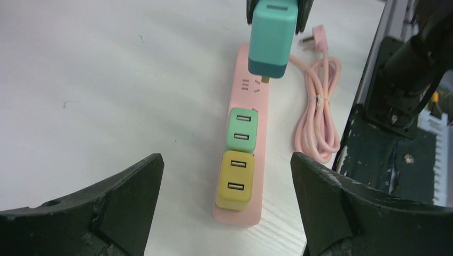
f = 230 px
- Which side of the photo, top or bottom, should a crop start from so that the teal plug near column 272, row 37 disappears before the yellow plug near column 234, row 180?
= top
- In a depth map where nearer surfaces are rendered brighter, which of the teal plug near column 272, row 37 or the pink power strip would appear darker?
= the pink power strip
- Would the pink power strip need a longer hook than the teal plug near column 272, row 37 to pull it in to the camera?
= yes
